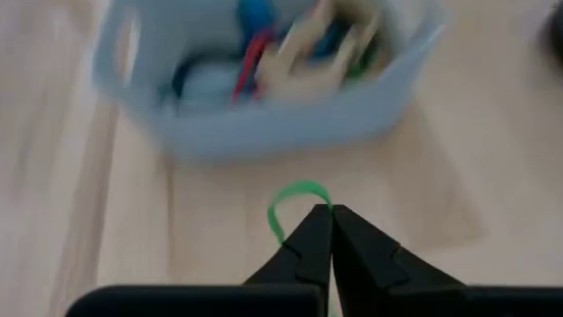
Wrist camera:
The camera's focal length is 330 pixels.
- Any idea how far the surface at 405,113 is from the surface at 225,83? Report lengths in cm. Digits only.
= 13.9
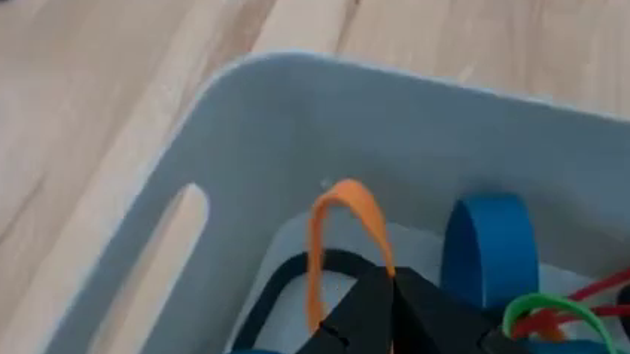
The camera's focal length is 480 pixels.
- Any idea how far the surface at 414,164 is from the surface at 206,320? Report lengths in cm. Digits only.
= 8.7
